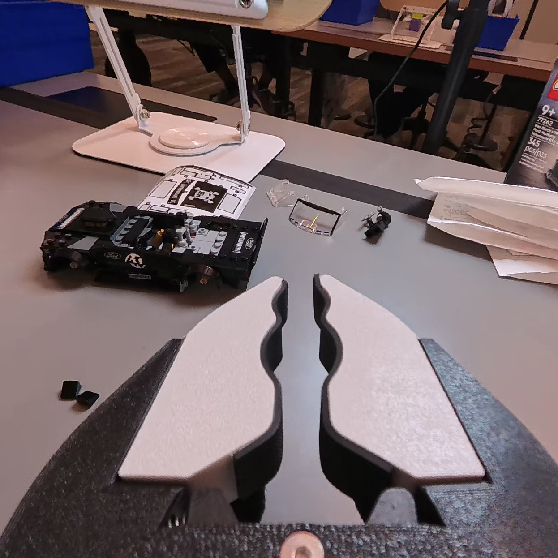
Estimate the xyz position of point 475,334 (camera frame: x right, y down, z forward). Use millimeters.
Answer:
(146, 43, 253)

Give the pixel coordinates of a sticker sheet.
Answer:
(198, 194)

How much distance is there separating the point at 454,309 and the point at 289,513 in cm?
19.5

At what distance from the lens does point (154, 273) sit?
0.272 m

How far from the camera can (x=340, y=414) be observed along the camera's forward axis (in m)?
0.072

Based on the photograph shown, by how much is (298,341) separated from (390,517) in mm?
190

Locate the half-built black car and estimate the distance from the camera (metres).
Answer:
(151, 245), 0.293 metres

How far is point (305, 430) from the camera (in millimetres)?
194

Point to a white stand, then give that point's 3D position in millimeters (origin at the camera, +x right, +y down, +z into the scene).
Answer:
(179, 143), at (-118, -161, 462)

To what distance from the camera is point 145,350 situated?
23.2cm

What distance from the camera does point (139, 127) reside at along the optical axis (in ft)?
1.692

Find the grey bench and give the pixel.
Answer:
(477, 362)

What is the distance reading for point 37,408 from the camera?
0.656 feet

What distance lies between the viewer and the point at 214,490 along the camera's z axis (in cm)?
5.9

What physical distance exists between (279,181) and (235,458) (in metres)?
0.391

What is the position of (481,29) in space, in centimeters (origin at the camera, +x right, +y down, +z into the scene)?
(25.4, -30.6, 45.6)

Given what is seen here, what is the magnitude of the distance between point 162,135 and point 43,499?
1.559 feet

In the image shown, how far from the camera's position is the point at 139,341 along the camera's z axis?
23.8 centimetres
